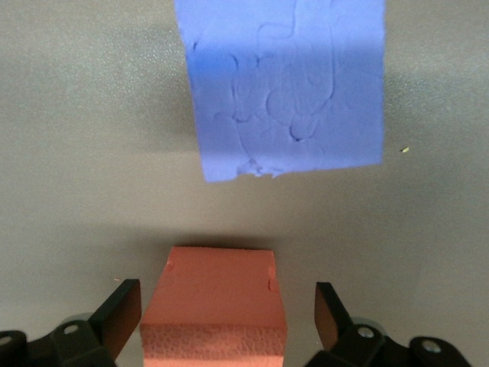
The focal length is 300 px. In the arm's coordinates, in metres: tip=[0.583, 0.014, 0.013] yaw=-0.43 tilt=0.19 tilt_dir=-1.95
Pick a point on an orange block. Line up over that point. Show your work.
Orange block: at (217, 299)
Where the gripper would land: (228, 298)
Gap right in the picture ≈ -0.003 m
Gap up in the picture ≈ 0.019 m
Picture right, in the arm's axes = (cos(yaw), sin(yaw)) = (cos(-0.43), sin(-0.43)) = (0.909, -0.417)
Picture up, in the arm's axes = (-sin(yaw), cos(yaw)) = (0.417, 0.909)
Move = gap right * picture right + gap up * picture up = -0.003 * (0.909, -0.417) + 0.019 * (0.417, 0.909) = (0.005, 0.019) m
Goal = tip + move = (0.583, 0.014) + (0.005, 0.019) = (0.588, 0.033) m
Distance to move = sqrt(0.005^2 + 0.019^2) = 0.01965 m
Lined up already (within 0.02 m)? 0.01965 < 0.02, so yes
